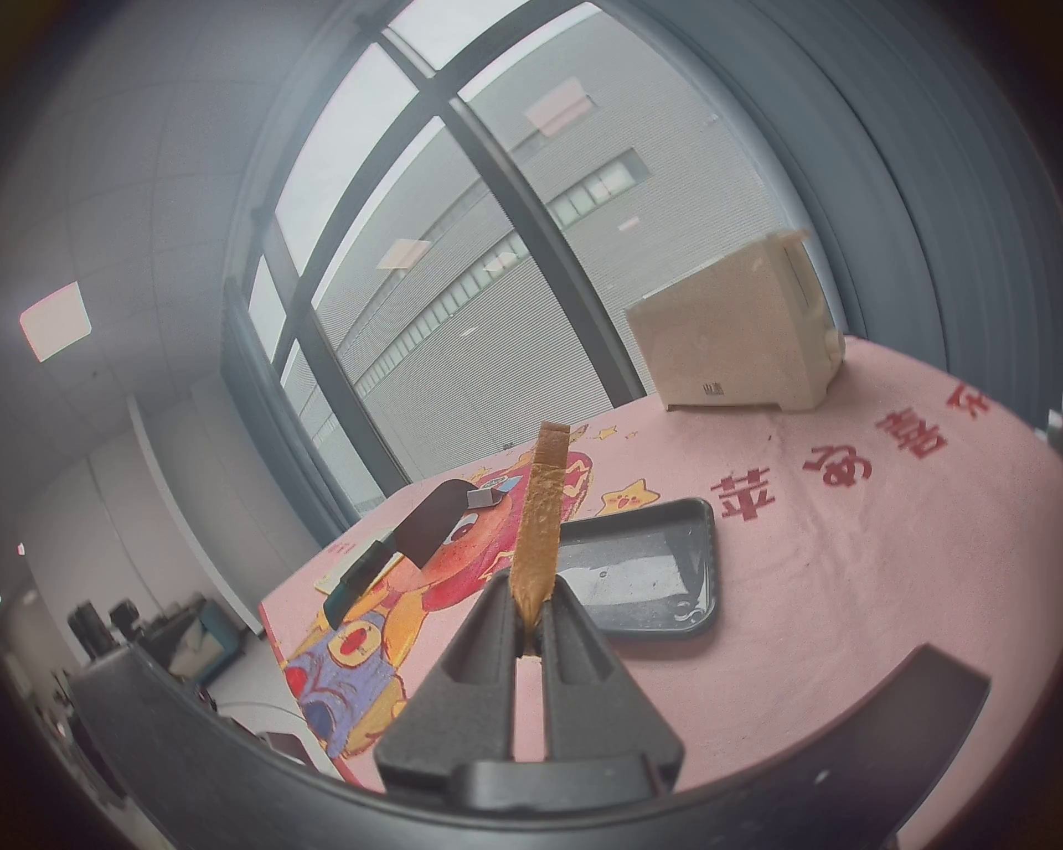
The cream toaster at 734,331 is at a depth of 23.6 cm.
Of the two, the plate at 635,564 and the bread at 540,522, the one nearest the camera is the bread.
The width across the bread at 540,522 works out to 1.2 cm.
